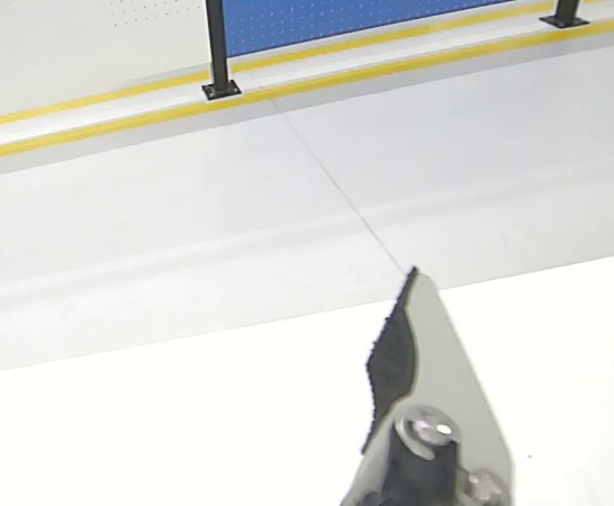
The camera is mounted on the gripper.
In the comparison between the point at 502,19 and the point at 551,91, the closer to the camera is the point at 551,91.
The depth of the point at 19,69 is 1.77 m.
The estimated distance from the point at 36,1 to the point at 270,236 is 1.16 m.
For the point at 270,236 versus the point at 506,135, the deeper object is the point at 506,135.
